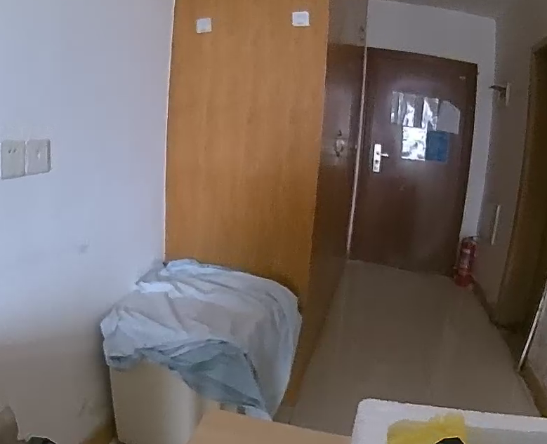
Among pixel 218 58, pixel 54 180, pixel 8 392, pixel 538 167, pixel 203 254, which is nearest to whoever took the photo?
pixel 8 392

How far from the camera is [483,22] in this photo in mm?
3366

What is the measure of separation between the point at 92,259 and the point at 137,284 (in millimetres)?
293

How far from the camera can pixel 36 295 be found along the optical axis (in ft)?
3.211

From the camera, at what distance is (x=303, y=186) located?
1524 millimetres

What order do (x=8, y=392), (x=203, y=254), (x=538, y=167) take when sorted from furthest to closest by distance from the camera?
(x=538, y=167)
(x=203, y=254)
(x=8, y=392)

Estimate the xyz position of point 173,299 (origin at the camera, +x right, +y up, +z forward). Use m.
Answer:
(-0.329, -0.253, 1.383)

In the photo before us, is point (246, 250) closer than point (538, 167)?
Yes

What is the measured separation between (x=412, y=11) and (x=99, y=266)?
358.2cm

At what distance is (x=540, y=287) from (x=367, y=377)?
1.312 metres

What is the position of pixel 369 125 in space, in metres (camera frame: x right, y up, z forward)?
(0.859, 0.892, 3.773)

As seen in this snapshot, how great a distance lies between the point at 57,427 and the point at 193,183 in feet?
3.236

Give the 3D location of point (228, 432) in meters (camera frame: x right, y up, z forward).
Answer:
(-0.050, -0.236, 0.444)

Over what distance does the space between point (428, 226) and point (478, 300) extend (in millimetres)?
850

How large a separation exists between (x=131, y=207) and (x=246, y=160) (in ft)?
1.445

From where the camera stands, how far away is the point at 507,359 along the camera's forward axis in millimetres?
2214

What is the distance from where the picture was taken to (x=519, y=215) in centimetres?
255.5

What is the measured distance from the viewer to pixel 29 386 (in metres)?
0.942

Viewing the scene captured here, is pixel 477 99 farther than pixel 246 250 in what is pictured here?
Yes

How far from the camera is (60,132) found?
1029mm

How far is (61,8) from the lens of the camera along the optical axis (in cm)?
94.1

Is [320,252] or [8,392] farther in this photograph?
[320,252]

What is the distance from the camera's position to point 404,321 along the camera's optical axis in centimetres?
267.1
